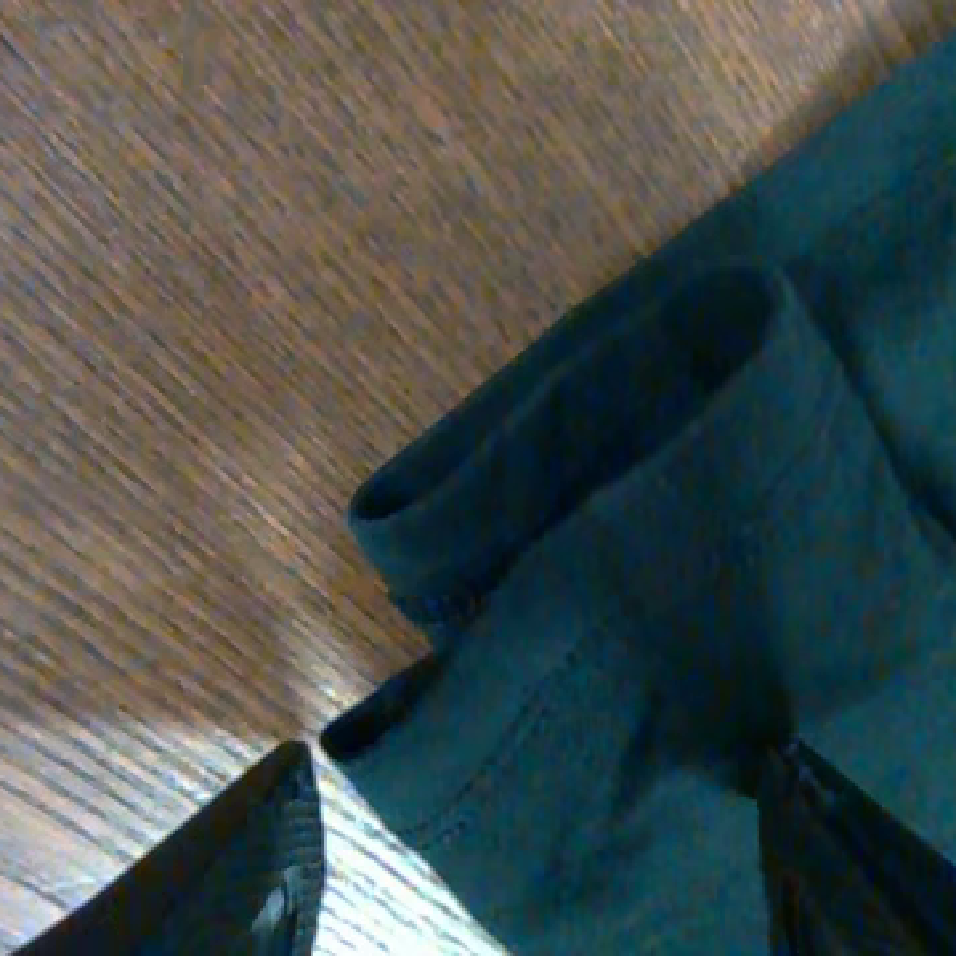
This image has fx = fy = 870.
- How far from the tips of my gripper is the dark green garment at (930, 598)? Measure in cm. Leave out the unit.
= 5.3
